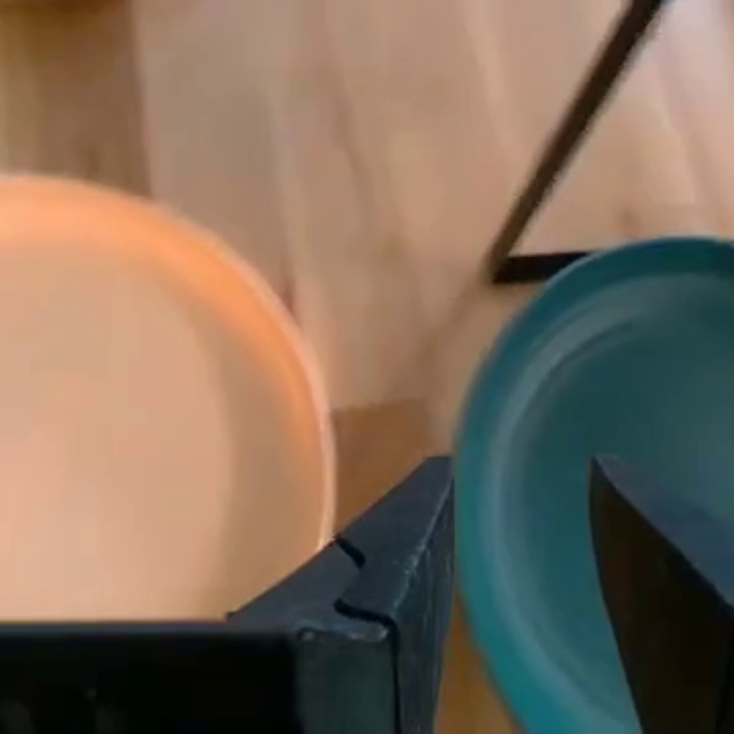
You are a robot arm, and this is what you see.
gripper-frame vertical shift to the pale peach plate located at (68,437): down: 3.4 cm
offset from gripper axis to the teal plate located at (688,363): right: 7.4 cm / down: 3.1 cm
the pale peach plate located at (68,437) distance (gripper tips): 15.9 cm
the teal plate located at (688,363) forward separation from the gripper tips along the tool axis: 14.1 cm
